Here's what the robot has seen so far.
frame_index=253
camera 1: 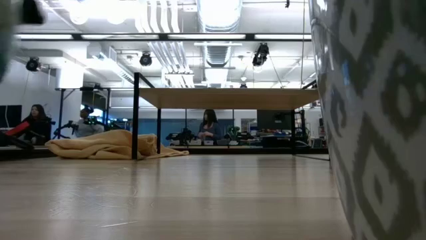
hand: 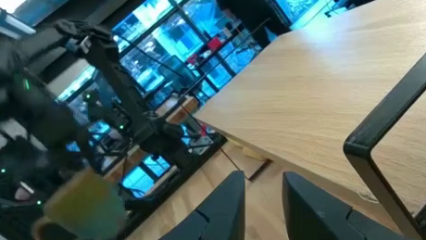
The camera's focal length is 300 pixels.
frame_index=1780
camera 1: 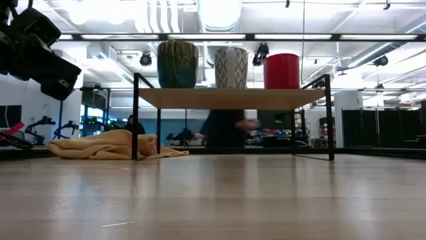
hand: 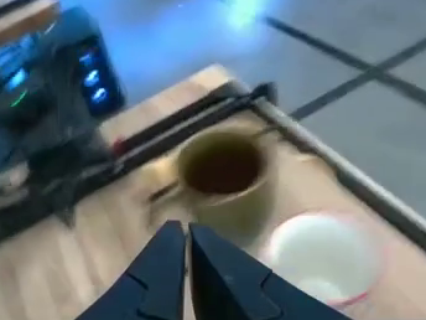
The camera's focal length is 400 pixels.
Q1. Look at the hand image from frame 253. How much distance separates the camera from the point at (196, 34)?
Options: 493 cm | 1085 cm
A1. 493 cm

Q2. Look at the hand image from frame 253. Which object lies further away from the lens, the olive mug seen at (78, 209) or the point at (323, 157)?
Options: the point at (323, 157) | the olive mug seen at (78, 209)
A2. the olive mug seen at (78, 209)

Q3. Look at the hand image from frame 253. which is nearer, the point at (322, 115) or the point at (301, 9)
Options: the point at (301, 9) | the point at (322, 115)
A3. the point at (322, 115)

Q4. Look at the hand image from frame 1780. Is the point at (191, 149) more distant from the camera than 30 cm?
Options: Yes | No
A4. Yes

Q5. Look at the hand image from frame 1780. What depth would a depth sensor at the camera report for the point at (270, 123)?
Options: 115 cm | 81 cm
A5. 81 cm

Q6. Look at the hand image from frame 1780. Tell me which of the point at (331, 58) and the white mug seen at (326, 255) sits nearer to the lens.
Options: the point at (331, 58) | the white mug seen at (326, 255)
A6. the white mug seen at (326, 255)

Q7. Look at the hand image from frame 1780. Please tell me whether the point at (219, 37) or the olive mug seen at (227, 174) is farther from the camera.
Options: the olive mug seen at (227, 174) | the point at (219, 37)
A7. the point at (219, 37)

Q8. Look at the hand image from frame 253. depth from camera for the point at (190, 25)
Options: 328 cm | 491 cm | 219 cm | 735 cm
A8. 491 cm

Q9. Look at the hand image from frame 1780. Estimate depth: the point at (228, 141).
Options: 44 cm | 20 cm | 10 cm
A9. 44 cm

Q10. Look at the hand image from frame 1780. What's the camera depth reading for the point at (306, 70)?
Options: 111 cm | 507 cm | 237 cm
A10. 237 cm

